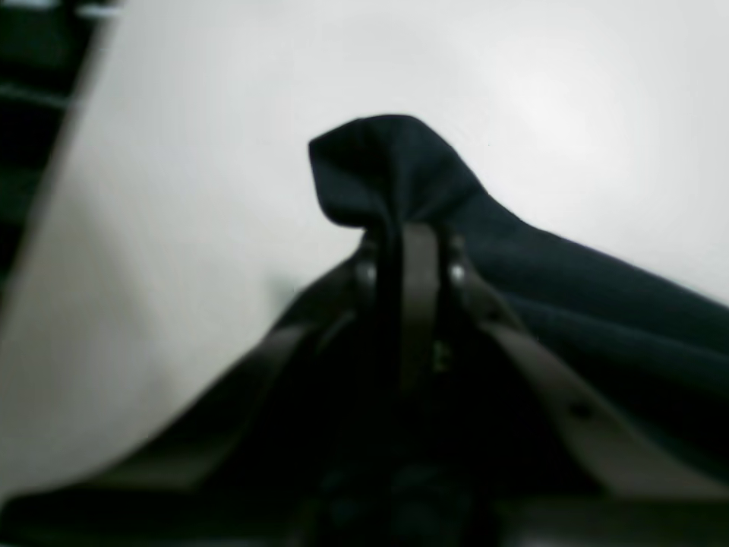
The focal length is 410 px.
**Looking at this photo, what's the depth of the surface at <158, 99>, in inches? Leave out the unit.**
8.8

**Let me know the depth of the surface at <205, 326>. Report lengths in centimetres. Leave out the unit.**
19.7

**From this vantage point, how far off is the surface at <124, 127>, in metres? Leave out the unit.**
0.224

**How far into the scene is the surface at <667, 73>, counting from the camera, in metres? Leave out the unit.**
0.182

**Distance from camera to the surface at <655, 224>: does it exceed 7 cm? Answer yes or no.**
yes

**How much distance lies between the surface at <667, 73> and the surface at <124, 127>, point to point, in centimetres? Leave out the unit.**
26.9

